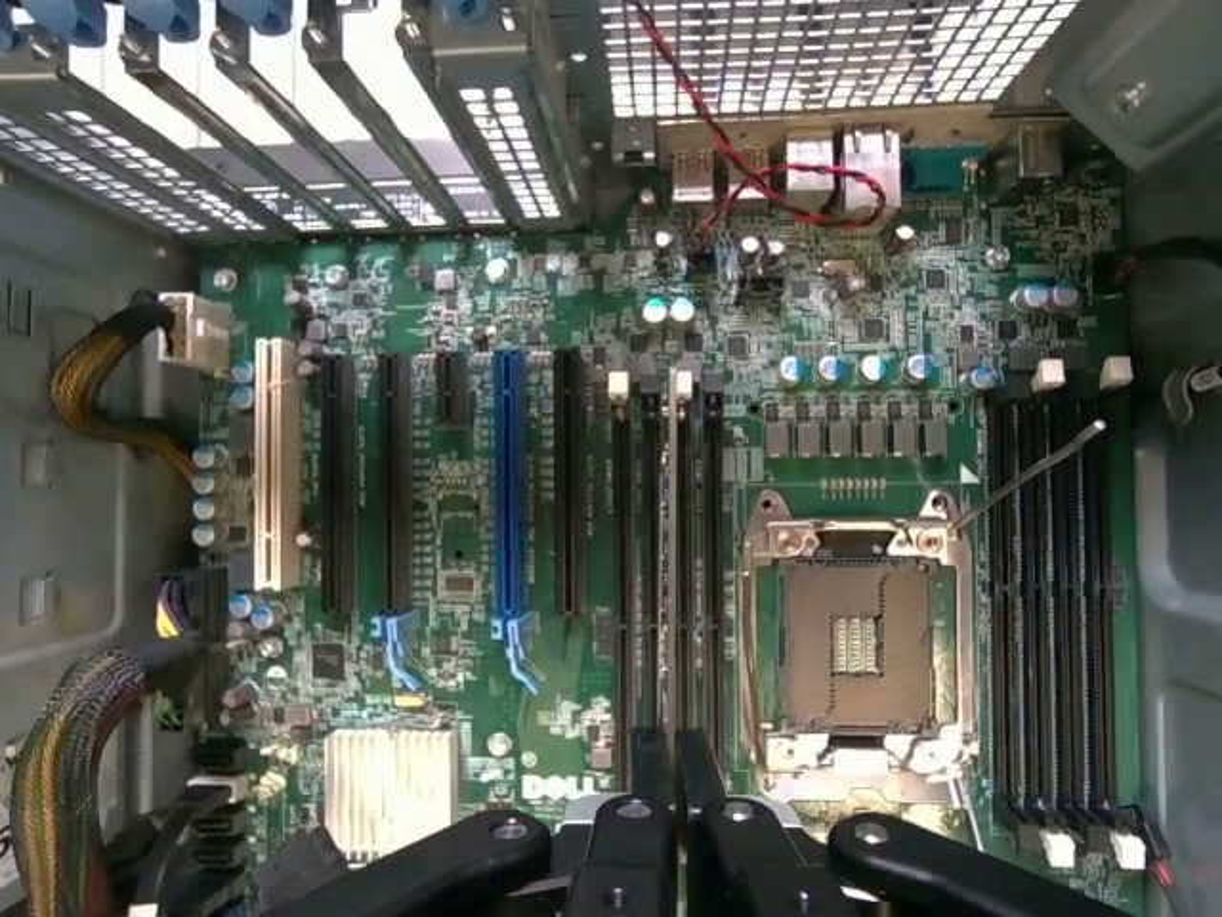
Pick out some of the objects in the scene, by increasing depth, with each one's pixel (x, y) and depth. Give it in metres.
- braided cable bundle: [58, 841], 0.188 m
- braided cable bundle: [79, 377], 0.204 m
- black memory slot: [1095, 461], 0.244 m
- black memory slot: [1064, 482], 0.245 m
- black memory slot: [1007, 734], 0.246 m
- black memory slot: [1032, 444], 0.246 m
- blue expansion slot: [508, 610], 0.253 m
- green motherboard: [852, 512], 0.254 m
- white expansion slot: [277, 446], 0.255 m
- silver heatsink: [386, 789], 0.255 m
- black memory slot: [652, 419], 0.256 m
- black memory slot: [569, 402], 0.256 m
- black memory slot: [684, 484], 0.256 m
- black memory slot: [623, 463], 0.258 m
- black expansion slot: [451, 371], 0.258 m
- black memory slot: [394, 371], 0.258 m
- black memory slot: [338, 423], 0.259 m

